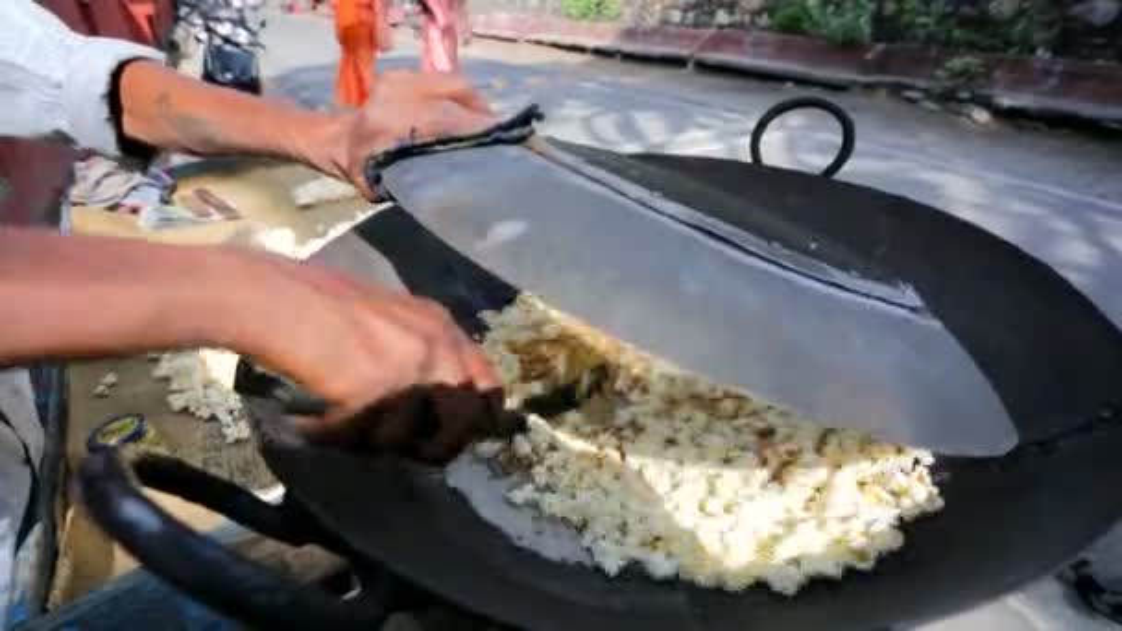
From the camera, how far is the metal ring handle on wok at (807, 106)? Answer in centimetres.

111.6 cm

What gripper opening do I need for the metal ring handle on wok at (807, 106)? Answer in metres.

0.090 m

